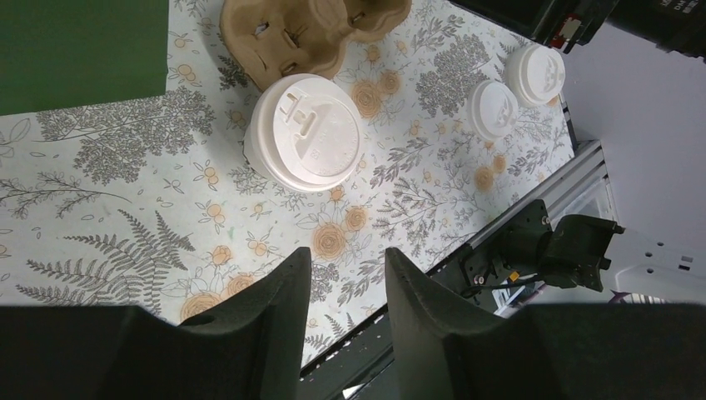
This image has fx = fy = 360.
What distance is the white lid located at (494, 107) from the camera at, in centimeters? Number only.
51.0
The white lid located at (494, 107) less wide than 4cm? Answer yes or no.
No.
